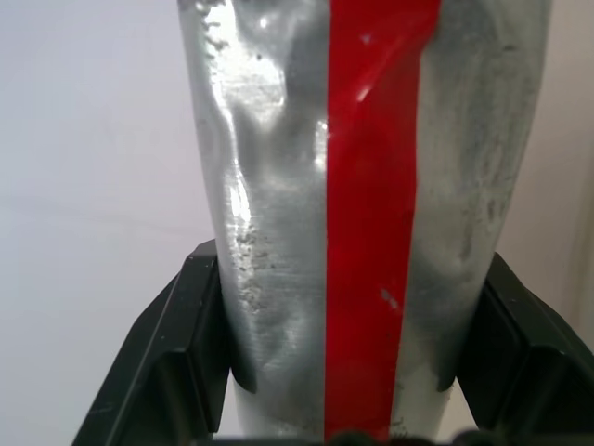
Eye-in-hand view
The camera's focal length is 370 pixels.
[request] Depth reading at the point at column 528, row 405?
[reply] It's roughly 6.2 cm from the lens.
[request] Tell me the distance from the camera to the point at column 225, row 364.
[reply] The point at column 225, row 364 sits about 7.2 cm away.
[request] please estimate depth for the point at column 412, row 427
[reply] Maybe 7.1 cm.
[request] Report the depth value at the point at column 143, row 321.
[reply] It's about 6.3 cm away.
